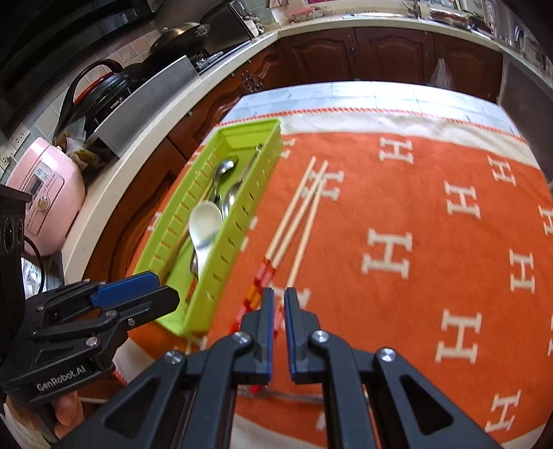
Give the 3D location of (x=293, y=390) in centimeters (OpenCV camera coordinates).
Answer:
(1.5, 14.2, 14.7)

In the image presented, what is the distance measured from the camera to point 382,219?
0.207m

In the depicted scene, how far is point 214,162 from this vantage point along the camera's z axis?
33.5 centimetres

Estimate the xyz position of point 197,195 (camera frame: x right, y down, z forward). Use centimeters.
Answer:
(-11.8, -4.4, 31.1)

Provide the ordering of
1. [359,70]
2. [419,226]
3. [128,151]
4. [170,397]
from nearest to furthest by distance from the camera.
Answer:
[170,397] < [419,226] < [128,151] < [359,70]

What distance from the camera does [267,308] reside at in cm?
9.7

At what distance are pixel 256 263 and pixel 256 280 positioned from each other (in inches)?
0.87

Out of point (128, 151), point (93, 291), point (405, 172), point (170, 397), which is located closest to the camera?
point (170, 397)

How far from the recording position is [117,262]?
353 millimetres

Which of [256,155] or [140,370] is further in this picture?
[256,155]

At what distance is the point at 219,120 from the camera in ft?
1.876

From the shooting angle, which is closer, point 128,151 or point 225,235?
point 225,235

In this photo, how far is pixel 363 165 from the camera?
0.252 metres

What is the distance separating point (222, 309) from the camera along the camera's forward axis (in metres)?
0.214

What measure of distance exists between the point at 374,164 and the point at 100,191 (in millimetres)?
464

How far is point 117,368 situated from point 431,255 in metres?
0.433

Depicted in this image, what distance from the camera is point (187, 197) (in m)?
0.295

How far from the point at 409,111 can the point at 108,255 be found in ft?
2.001

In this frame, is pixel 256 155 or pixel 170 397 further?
pixel 256 155

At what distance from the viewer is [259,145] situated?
13.35 inches

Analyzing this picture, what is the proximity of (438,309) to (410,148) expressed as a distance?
0.206 m

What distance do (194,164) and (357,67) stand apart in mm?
958

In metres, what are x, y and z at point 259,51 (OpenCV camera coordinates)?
(-0.066, -0.663, 0.637)
